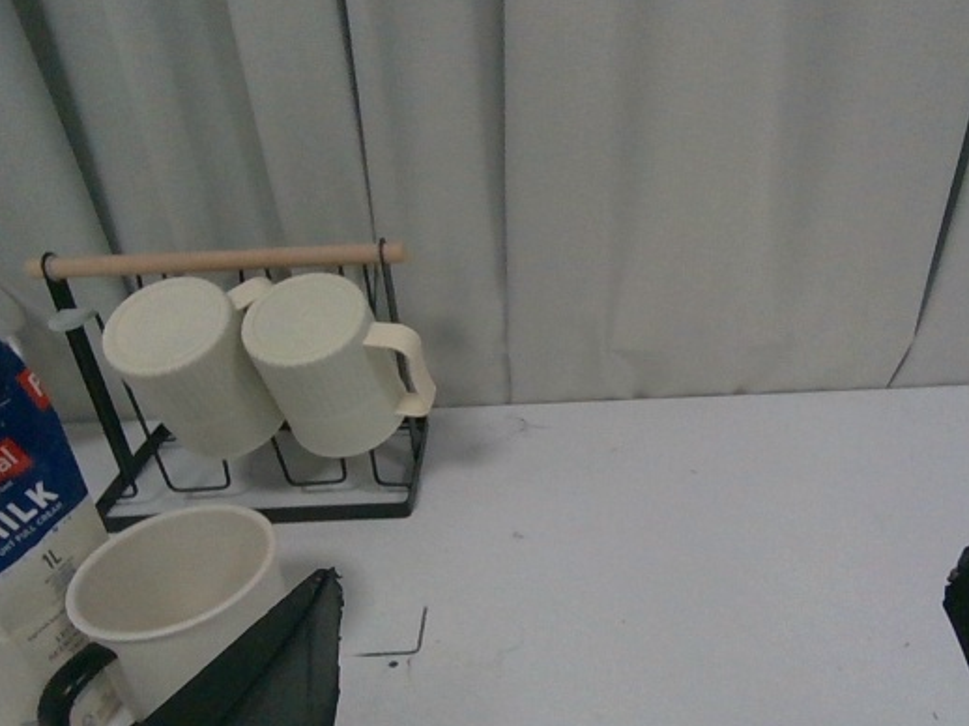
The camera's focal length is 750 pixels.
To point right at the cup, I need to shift 22.2 cm left and 22.5 cm down.
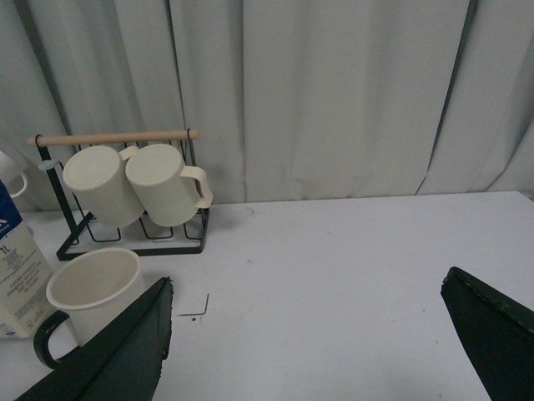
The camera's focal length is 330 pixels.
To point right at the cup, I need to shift 22.4 cm left and 21.5 cm down.
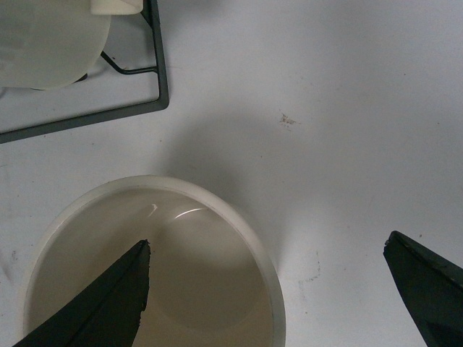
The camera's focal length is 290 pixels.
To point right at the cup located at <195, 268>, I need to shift 3.1 cm left and 7.0 cm down.
